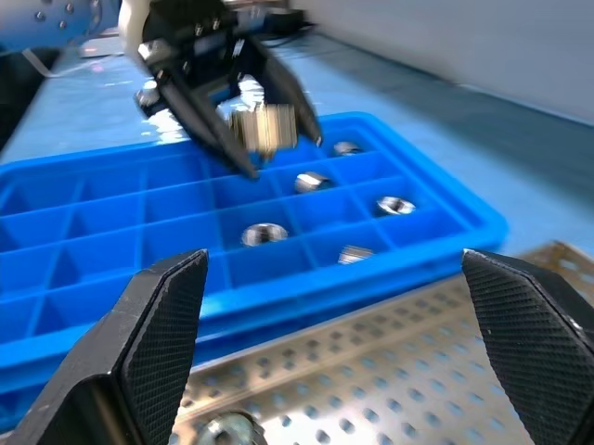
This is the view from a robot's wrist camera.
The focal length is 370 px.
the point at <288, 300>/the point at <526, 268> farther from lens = the point at <288, 300>
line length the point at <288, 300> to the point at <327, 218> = 11.4 cm
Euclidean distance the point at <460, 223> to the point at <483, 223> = 1.5 cm
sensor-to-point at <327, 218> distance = 30.0 cm
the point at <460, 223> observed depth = 24.8 cm
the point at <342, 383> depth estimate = 21.0 cm
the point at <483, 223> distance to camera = 23.7 cm
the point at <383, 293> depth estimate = 21.9 cm
